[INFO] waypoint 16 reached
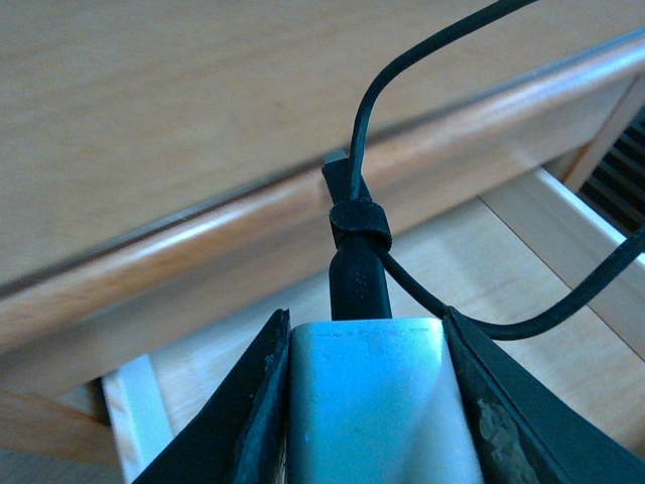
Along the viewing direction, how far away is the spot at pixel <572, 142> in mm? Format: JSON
{"value_mm": 278}
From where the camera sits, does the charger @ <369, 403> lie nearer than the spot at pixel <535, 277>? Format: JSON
{"value": true}
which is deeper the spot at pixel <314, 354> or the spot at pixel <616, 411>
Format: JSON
{"value": "spot at pixel <616, 411>"}
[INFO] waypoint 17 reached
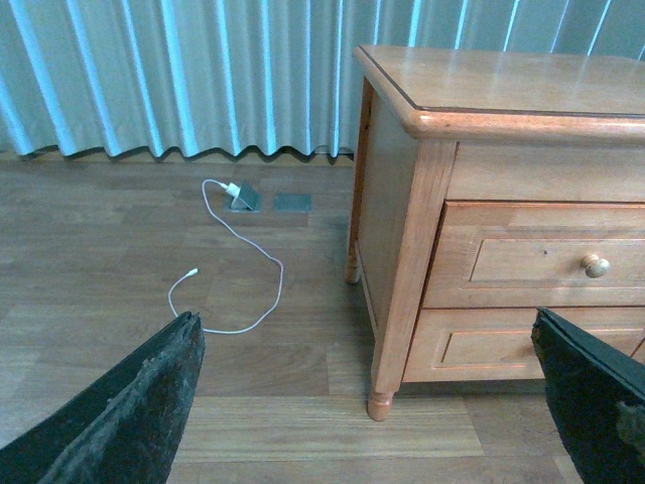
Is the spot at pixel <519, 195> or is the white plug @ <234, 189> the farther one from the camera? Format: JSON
{"value": "white plug @ <234, 189>"}
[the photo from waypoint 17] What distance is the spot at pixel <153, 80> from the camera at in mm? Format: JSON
{"value_mm": 1404}
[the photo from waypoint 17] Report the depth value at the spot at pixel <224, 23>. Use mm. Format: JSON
{"value_mm": 1321}
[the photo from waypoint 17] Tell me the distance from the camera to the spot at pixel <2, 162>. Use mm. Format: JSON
{"value_mm": 1525}
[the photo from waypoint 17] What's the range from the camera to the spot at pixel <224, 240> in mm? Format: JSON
{"value_mm": 1121}
